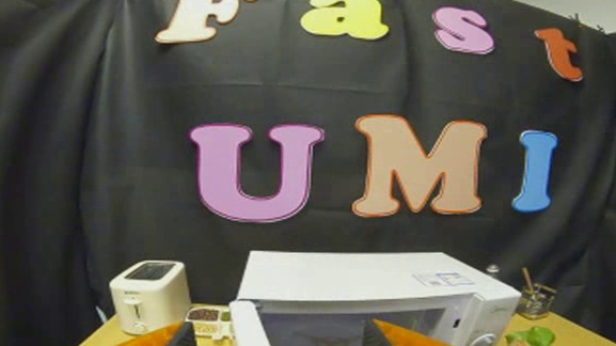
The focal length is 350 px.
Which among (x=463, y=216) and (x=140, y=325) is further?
(x=463, y=216)

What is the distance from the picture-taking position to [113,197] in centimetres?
71.7

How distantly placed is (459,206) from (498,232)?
0.424 feet

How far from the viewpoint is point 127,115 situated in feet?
2.306

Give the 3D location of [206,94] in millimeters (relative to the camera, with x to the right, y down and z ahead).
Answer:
(-218, -198, 704)

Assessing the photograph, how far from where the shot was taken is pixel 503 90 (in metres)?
0.738

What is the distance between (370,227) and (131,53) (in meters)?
0.727

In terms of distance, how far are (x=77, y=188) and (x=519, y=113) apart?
114.0 cm

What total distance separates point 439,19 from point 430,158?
397mm

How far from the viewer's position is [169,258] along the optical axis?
29.04 inches

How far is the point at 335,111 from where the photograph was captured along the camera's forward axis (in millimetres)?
726

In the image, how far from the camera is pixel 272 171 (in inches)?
29.02

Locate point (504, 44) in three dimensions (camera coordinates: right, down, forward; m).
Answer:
(0.520, -0.393, 0.731)

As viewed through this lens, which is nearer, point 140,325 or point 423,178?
point 140,325

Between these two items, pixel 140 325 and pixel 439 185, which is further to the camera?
pixel 439 185

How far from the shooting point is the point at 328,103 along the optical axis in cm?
72.3

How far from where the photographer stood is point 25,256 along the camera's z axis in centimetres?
56.8

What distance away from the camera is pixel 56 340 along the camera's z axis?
2.008ft

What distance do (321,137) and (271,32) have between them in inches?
11.43

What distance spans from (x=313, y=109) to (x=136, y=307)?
1.909 feet

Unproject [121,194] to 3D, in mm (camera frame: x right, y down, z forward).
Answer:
(-441, 52, 719)
